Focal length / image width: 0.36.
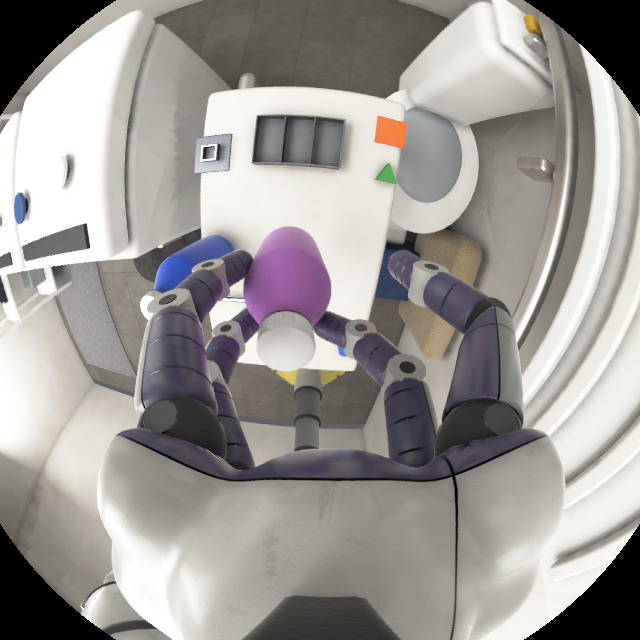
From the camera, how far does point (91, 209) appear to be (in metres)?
0.27

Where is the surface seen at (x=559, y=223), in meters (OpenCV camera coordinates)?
(0.353, -0.142, 0.180)

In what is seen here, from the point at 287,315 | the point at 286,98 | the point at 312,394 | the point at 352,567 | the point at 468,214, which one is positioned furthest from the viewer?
the point at 312,394

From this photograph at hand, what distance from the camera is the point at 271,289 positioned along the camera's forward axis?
15.6 cm

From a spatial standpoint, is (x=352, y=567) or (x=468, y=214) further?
(x=468, y=214)

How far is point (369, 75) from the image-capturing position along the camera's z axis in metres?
0.70

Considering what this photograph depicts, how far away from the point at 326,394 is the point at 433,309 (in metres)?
1.88

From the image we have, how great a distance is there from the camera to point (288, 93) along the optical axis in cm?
27.4

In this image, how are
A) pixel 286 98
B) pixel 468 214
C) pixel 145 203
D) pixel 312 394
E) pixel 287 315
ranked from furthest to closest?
pixel 312 394
pixel 468 214
pixel 145 203
pixel 286 98
pixel 287 315

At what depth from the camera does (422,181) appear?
610 mm

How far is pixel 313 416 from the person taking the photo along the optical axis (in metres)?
1.14

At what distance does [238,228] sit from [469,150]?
835 millimetres

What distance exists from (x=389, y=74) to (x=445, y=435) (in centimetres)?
154.8

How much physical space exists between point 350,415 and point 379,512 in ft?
7.41

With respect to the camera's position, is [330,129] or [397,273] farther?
[330,129]

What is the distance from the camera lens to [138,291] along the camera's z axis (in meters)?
1.34

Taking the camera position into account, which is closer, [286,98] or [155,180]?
[286,98]

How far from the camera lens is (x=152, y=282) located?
1.31 m

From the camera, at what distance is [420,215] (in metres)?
0.69

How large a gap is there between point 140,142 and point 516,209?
1161mm

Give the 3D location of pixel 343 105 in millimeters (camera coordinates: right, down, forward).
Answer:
(44, -399, 291)

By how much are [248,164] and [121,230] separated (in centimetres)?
33.0

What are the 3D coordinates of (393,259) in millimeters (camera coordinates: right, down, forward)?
(58, -48, 171)
